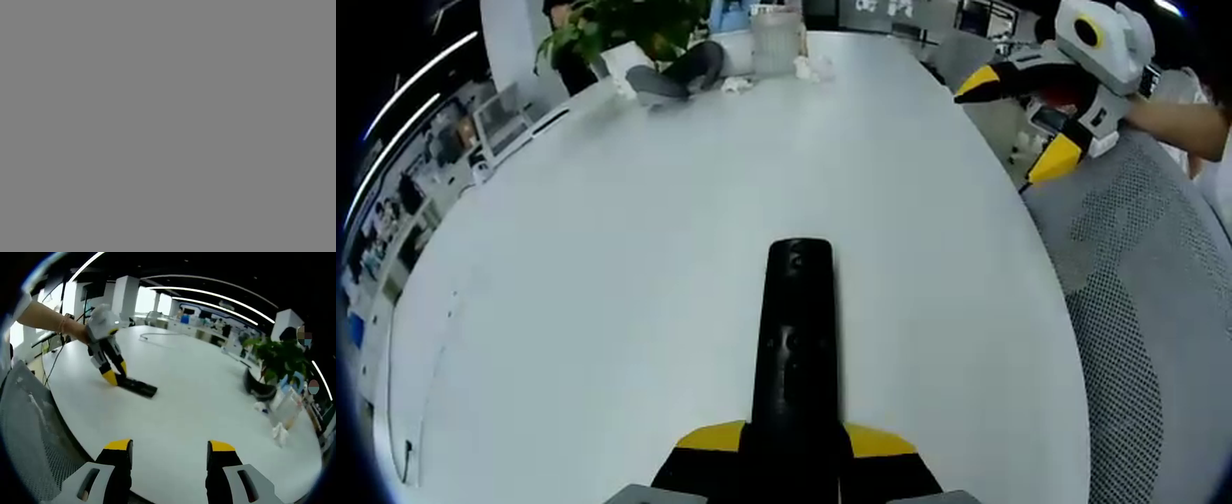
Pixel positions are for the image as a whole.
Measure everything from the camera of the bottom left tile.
<question>The surface at (171, 368) vs the table near (200, 404), which is nearer the lens?
Options: the surface at (171, 368) | the table near (200, 404)</question>
<answer>the table near (200, 404)</answer>
<question>The remote near (140, 388) vs the surface at (179, 300), which is nearer the lens?
Options: the surface at (179, 300) | the remote near (140, 388)</question>
<answer>the remote near (140, 388)</answer>
<question>The surface at (179, 356) vs the surface at (186, 325), which is nearer the lens?
Options: the surface at (179, 356) | the surface at (186, 325)</question>
<answer>the surface at (179, 356)</answer>
<question>The surface at (252, 429) vs the surface at (152, 322), which is nearer the lens?
Options: the surface at (152, 322) | the surface at (252, 429)</question>
<answer>the surface at (252, 429)</answer>
<question>In three-dimensional space, how far apart are the remote near (140, 388) and the table near (200, 404)?
Options: 255 mm | 157 mm</question>
<answer>157 mm</answer>
<question>Does the surface at (209, 303) lie beyond 1800 mm of the camera?
Options: No | Yes</question>
<answer>Yes</answer>
<question>Between the surface at (152, 322) and the surface at (186, 325), how far is it?
Options: 1250 mm | 560 mm | 837 mm</question>
<answer>837 mm</answer>
